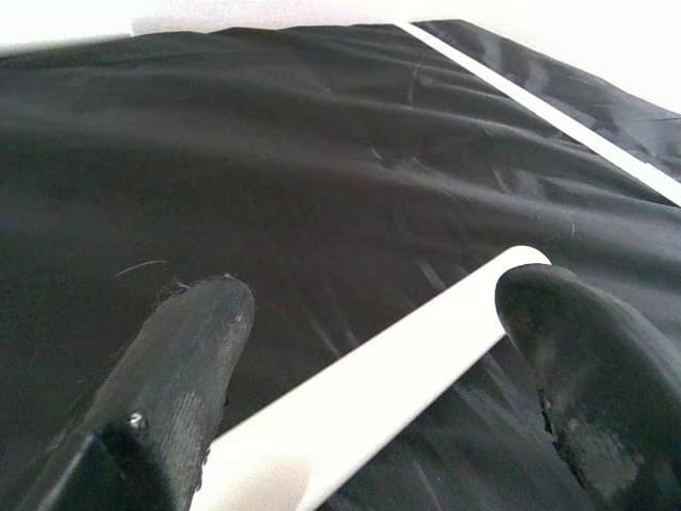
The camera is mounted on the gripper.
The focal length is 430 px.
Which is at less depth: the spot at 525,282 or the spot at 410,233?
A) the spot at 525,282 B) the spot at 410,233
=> A
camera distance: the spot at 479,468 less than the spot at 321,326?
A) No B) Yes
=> B
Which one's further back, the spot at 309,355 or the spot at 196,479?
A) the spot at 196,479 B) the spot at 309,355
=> B
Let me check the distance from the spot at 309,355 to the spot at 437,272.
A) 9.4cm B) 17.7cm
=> A
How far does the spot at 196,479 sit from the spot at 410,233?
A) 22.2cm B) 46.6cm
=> A
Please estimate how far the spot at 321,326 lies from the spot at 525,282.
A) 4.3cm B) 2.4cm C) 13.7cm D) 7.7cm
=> C
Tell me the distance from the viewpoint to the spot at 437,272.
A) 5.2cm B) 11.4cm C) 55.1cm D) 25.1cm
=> D
